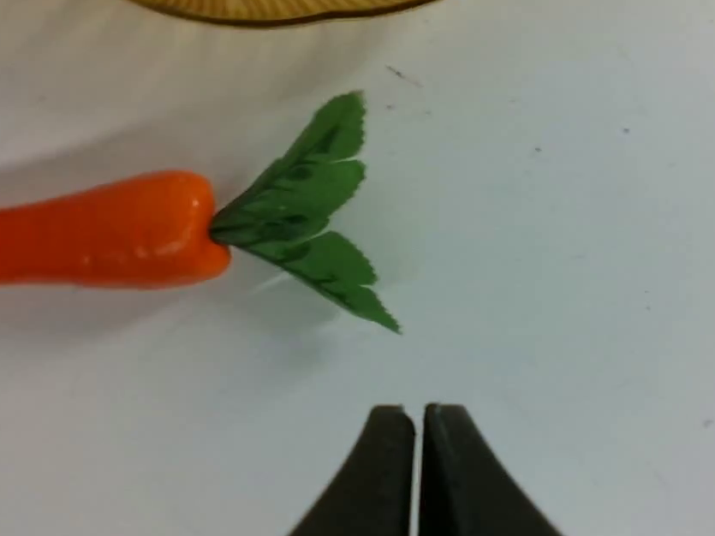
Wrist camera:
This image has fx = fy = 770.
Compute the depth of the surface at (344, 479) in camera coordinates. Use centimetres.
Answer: 9.1 centimetres from the camera.
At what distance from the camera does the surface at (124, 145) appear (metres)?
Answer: That's 0.280 metres.
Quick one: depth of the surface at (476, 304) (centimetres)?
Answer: It's 28.7 centimetres away.
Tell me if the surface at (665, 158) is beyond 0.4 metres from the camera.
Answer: no
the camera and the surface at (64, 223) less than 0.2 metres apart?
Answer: no
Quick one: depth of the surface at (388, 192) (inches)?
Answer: Approximately 11.2 inches.
